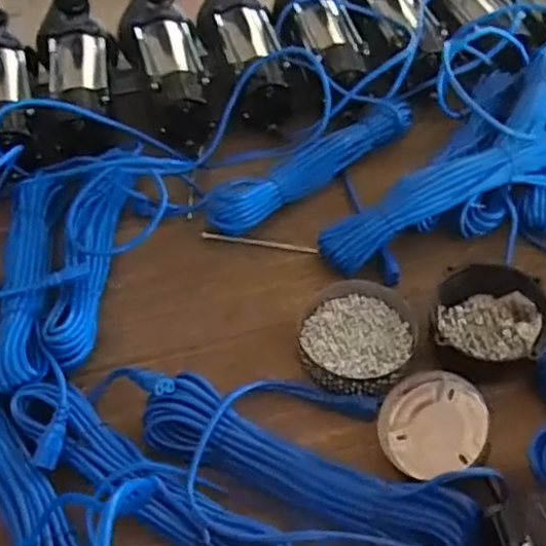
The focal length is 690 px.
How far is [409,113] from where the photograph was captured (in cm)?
103.0

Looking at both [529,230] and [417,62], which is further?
[417,62]

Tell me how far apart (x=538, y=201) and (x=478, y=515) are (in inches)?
17.88

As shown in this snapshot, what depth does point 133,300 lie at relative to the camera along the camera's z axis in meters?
0.88

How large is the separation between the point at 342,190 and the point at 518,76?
0.33 m

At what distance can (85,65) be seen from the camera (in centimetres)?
107.4

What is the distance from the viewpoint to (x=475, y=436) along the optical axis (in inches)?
26.21

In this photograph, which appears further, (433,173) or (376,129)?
(376,129)

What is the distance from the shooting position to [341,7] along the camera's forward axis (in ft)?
3.82

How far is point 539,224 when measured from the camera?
2.933 ft

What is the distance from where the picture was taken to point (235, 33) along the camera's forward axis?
1123mm

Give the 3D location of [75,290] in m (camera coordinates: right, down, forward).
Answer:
(-0.231, 0.021, 0.818)

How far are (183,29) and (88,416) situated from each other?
68.0cm

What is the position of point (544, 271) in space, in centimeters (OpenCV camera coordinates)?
(35.1, -0.1, 88.9)

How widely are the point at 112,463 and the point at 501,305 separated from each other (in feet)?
1.54

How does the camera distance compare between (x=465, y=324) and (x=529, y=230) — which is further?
(x=529, y=230)

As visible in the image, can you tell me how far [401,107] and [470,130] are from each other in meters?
0.11

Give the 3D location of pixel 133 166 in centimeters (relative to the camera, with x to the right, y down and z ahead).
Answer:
(-18.5, -14.1, 93.4)

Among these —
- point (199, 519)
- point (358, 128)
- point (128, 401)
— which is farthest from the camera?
point (358, 128)

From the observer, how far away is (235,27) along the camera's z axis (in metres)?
1.13

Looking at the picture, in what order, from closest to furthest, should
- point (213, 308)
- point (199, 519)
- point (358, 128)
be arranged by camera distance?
1. point (199, 519)
2. point (213, 308)
3. point (358, 128)

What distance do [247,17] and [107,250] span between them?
0.49m

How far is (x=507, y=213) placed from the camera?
890 mm
